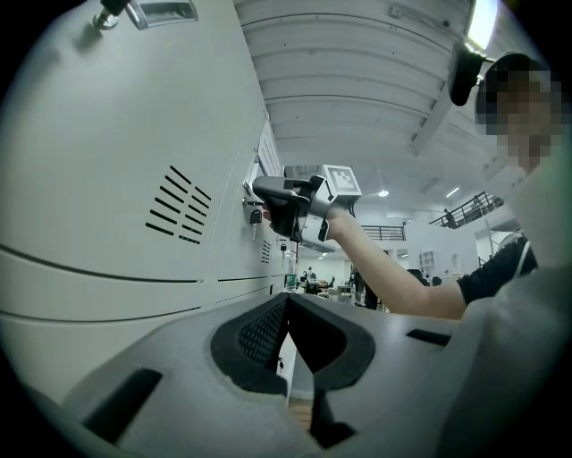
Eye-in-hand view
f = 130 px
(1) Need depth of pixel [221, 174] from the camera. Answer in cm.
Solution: I'd estimate 16.9cm.
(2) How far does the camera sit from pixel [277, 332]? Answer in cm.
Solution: That's 8.4cm.
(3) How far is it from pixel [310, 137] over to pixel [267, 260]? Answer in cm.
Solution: Roughly 157.2cm in a straight line.
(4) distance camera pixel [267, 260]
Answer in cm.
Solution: 40.3cm from the camera.
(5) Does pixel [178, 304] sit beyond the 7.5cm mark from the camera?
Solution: Yes
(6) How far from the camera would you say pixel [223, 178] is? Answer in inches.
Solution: Around 6.9in.
